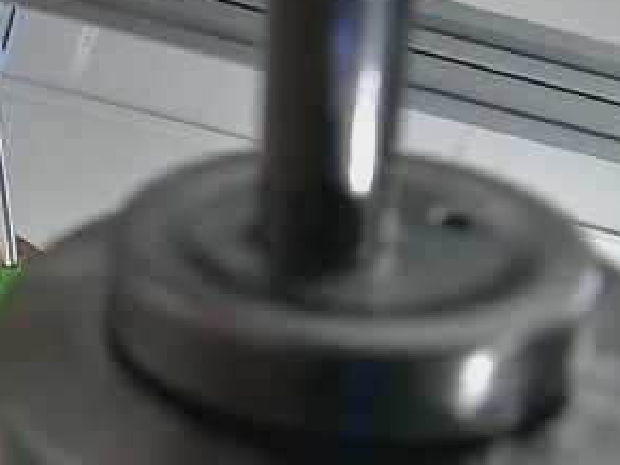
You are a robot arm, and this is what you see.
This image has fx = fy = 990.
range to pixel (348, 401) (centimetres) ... 14.1
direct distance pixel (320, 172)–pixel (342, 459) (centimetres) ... 4.2
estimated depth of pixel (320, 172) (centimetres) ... 15.0
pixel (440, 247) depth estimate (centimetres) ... 18.3
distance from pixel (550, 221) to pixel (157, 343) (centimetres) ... 10.2
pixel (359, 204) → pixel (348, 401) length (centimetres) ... 3.1
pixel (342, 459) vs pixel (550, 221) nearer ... pixel (342, 459)
